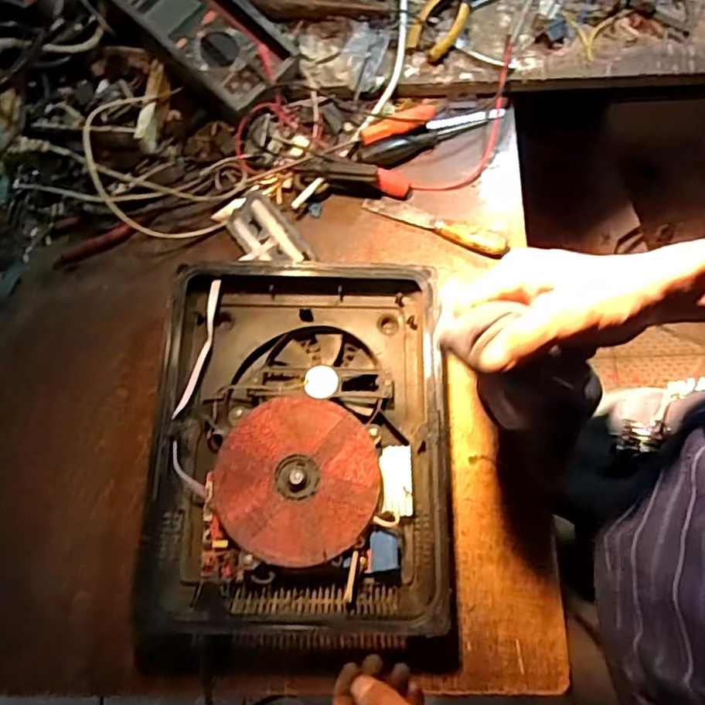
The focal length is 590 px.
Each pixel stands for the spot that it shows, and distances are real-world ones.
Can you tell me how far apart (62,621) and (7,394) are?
224mm

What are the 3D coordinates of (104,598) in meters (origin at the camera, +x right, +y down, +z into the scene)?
(-0.221, 0.220, 0.529)

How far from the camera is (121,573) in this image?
0.536m

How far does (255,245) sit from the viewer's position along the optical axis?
2.066ft

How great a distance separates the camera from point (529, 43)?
0.682m

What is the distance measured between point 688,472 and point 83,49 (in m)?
0.715

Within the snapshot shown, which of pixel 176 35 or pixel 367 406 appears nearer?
pixel 367 406

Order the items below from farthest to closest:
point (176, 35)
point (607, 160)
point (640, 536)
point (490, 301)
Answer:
point (607, 160) → point (176, 35) → point (640, 536) → point (490, 301)

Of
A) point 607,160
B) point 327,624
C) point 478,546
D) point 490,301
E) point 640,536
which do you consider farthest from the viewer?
point 607,160

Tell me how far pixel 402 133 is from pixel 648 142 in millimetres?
947

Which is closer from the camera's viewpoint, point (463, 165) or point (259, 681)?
point (259, 681)

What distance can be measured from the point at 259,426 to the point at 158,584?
0.156 meters

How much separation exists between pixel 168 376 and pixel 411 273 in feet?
0.835

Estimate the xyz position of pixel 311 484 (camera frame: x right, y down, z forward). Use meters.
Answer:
(-0.037, 0.117, 0.527)

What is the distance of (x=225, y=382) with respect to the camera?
58.5 centimetres

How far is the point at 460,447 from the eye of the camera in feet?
1.911

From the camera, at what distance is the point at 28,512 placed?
0.554m

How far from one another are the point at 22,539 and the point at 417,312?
0.431 metres

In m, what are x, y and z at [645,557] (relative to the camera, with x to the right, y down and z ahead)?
(0.200, 0.140, 0.403)

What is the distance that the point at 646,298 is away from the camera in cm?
34.3

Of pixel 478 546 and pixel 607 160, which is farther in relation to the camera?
pixel 607 160

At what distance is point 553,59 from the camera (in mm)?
679

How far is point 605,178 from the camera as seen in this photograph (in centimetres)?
139.6
